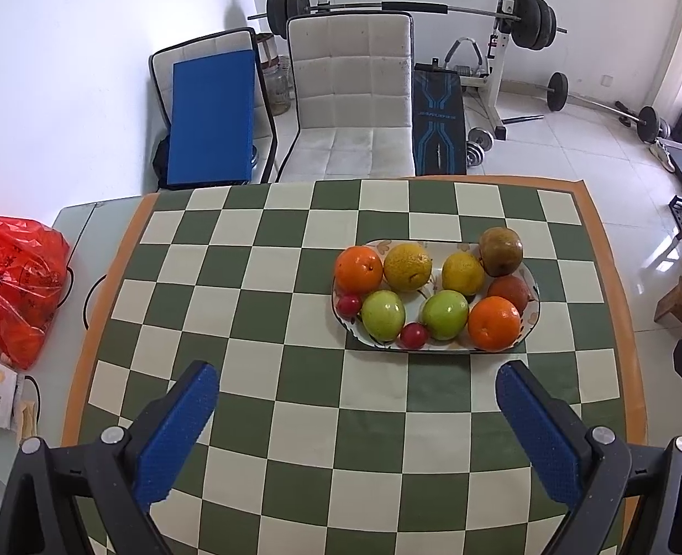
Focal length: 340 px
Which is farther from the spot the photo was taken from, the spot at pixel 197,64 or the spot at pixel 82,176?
the spot at pixel 197,64

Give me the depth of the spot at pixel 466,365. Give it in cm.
39.7 centimetres

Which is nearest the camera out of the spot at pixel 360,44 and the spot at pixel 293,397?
the spot at pixel 293,397

